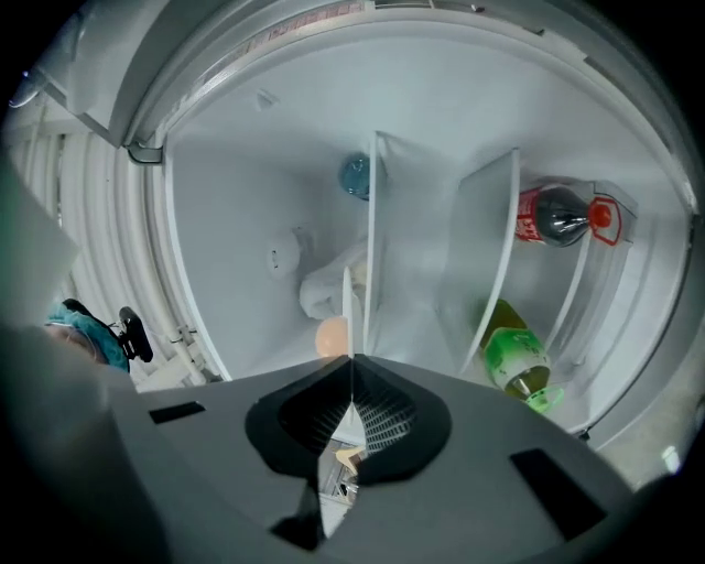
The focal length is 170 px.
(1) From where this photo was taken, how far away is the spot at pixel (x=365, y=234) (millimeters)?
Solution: Around 506 mm.
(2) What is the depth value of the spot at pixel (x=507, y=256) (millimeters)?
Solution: 198 mm from the camera.
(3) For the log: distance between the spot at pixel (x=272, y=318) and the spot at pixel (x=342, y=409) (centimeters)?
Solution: Close to 31.2 cm.
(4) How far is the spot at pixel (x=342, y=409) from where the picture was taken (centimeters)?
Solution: About 9.3 cm.
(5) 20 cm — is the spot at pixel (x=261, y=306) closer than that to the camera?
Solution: No
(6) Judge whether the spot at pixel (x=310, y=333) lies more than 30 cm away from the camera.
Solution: Yes
